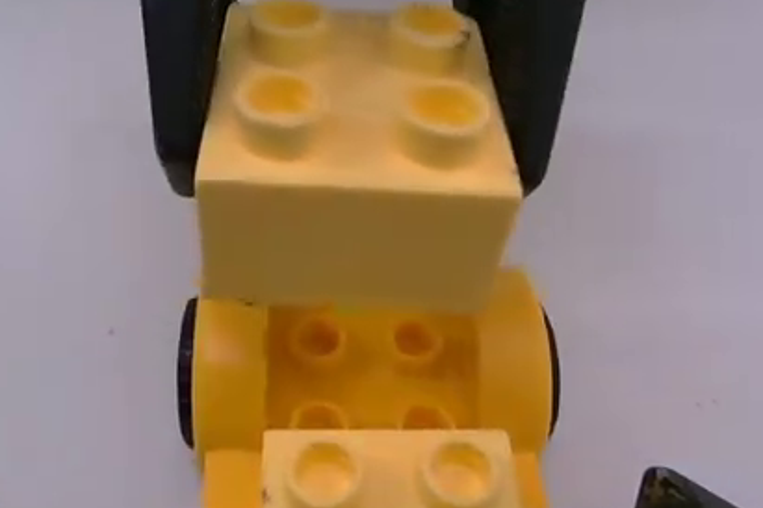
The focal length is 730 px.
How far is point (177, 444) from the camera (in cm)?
13.5
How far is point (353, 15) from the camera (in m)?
0.09
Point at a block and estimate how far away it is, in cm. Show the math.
Pixel: (361, 178)
Endpoints: (202, 149), (513, 159)
Span in pixels = √((513 - 202)² + (159 - 149)²) = 311 px
Real span ≈ 3.1 cm
Distance = focal length × real span / span in pixels = 730 × 3.1 / 311 = 7.3 cm
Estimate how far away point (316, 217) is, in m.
0.07
